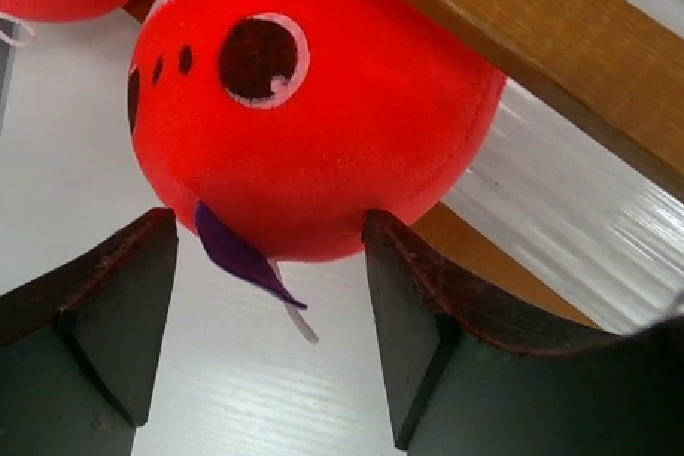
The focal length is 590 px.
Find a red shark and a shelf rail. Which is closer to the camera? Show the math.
Red shark: at (310, 111), depth ≈ 13.7 cm
Shelf rail: at (511, 14), depth ≈ 9.8 cm
Depths: 9.8 < 13.7
Closer: shelf rail
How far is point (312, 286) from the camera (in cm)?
25.4
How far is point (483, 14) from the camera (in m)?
0.10
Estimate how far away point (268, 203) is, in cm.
14.3
